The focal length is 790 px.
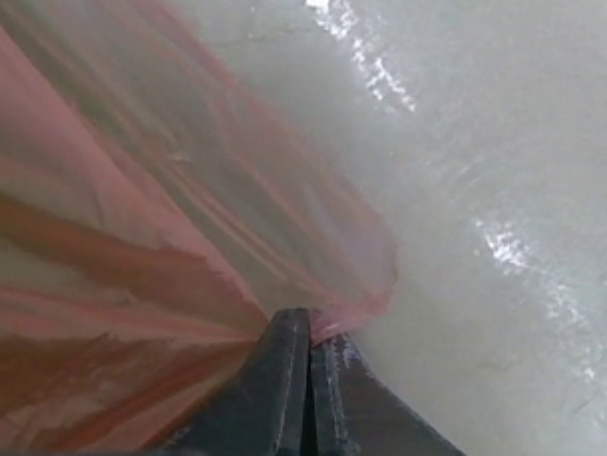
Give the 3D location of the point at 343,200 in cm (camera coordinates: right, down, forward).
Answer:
(1.7, -1.2, 33.1)

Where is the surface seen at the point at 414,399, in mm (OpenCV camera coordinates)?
(46, 70, 321)

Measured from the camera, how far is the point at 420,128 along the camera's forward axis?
1.086ft

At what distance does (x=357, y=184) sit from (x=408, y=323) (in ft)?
0.206

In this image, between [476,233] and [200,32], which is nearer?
[476,233]

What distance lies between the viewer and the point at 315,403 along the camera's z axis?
4.02 inches

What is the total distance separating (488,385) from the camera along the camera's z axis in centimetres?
31.5

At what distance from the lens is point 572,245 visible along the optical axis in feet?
1.023

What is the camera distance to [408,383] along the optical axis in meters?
0.323

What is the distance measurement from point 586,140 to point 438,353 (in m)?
0.105

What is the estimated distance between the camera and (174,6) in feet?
1.192

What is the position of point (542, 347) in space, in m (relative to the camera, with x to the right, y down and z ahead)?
(0.096, 0.048, 0.311)

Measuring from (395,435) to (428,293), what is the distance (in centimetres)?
24.1

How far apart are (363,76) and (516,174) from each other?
78mm

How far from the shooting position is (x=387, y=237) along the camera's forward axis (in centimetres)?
33.0

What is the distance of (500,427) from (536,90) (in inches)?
5.43

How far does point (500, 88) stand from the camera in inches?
12.78

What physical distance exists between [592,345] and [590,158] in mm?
75

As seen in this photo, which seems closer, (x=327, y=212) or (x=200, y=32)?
(x=327, y=212)

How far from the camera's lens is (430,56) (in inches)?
13.11
